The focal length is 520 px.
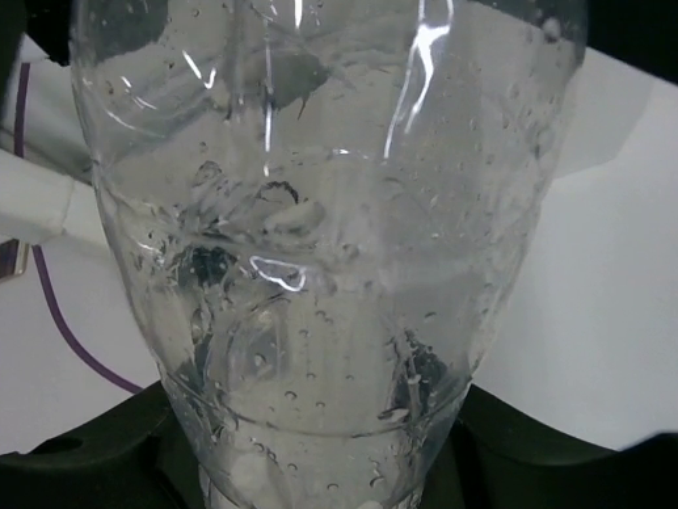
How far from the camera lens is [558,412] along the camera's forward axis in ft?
1.414

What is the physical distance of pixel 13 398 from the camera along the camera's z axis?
69.7 centimetres

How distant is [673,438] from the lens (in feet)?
0.117

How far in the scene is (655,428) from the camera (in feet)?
1.314

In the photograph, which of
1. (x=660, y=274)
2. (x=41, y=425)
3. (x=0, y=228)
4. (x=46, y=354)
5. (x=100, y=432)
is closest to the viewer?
(x=100, y=432)

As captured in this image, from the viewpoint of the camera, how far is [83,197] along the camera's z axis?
1.341ft

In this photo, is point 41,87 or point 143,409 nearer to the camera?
point 143,409

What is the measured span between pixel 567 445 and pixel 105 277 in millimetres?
735

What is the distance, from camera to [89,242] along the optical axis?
418 mm

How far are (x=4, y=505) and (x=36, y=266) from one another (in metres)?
0.864

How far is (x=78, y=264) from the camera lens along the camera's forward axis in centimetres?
74.8

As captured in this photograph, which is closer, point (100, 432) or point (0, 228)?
point (100, 432)

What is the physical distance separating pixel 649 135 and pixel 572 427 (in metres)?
0.279

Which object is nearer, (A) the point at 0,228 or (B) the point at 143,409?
(B) the point at 143,409

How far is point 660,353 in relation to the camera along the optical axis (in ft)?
1.372

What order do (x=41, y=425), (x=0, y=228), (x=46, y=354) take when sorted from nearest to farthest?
1. (x=0, y=228)
2. (x=41, y=425)
3. (x=46, y=354)

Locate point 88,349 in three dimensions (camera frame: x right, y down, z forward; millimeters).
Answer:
(-336, 127, 674)

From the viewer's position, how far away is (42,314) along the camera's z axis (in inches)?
29.12

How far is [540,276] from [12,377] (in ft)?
2.341

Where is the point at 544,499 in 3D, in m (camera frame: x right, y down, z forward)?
(0.020, 0.024, 0.050)

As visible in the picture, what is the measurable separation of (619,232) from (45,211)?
19.07 inches

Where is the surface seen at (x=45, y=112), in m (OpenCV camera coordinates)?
(-0.435, -0.211, 0.751)

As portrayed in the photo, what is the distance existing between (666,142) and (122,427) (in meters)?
0.538
